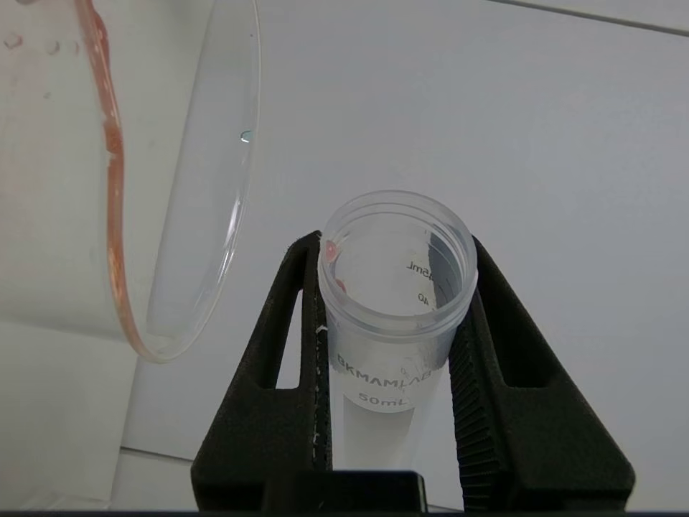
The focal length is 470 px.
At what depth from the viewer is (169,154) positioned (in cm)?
33.9

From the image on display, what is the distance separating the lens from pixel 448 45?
36.7 centimetres

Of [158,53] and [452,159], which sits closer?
[158,53]

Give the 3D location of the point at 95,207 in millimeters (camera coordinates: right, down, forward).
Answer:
(-135, -27, 253)

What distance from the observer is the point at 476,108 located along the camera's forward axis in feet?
1.195

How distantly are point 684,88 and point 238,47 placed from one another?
35.2 centimetres

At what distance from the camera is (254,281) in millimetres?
359

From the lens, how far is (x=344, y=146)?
1.193 feet

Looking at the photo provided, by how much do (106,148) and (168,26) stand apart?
0.104 meters

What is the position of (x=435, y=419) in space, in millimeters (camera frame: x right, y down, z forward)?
(69, 122, 351)

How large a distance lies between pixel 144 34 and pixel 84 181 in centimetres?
10.0

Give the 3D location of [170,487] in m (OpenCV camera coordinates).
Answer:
(-0.132, 0.175, 0.352)

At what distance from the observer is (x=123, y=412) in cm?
34.2

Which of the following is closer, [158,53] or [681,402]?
[158,53]

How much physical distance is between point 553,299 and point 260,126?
262 millimetres

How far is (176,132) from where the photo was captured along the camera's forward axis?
347 mm

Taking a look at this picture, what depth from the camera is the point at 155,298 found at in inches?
14.07

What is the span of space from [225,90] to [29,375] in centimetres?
24.4

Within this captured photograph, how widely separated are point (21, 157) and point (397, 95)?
261 mm

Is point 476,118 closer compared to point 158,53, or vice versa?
point 158,53

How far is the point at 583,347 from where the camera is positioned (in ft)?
1.163
